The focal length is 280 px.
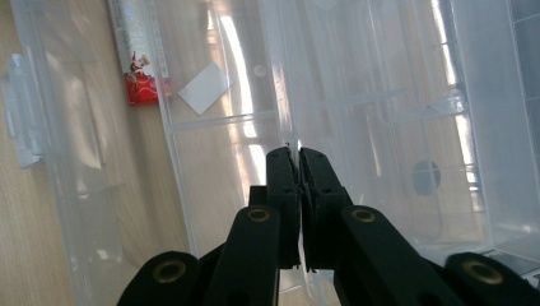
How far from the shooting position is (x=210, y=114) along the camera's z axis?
0.282m

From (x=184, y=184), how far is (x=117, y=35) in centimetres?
15.1

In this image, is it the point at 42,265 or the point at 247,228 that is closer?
the point at 247,228

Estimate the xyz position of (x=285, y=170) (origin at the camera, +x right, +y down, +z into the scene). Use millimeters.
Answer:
(6, 6, 95)

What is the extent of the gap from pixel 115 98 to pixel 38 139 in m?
0.106

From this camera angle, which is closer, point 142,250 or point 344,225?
point 344,225

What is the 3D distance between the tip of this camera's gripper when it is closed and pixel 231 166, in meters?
0.180

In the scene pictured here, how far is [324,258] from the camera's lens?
8.2 centimetres

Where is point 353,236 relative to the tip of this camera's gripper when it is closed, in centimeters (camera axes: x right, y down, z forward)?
(1.1, 1.1, -4.7)

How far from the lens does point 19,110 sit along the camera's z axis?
0.649ft

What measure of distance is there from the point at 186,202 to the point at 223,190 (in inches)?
1.54

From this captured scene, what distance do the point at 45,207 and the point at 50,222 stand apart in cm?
1.5

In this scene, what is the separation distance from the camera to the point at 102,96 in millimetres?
264

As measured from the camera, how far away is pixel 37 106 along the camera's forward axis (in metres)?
0.171

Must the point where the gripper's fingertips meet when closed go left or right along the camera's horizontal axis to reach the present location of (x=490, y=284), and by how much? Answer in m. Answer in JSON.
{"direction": "right", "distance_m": 0.033}

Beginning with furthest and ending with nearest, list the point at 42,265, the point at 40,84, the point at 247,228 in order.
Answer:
the point at 42,265
the point at 40,84
the point at 247,228

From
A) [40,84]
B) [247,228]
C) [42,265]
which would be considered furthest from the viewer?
[42,265]

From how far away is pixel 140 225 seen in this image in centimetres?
27.0

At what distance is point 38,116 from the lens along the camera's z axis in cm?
17.1

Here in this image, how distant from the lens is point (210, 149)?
0.282 m

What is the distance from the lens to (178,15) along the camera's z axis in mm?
277

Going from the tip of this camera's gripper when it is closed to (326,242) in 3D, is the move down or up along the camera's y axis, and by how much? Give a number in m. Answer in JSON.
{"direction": "down", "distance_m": 0.018}

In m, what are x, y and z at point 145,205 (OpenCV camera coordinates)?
(-0.121, 0.051, 0.272)

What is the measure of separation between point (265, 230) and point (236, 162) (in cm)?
22.2

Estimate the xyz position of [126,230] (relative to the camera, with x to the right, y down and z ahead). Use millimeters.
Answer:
(-138, 74, 266)

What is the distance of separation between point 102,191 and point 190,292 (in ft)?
0.823

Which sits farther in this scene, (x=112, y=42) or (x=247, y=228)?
(x=112, y=42)
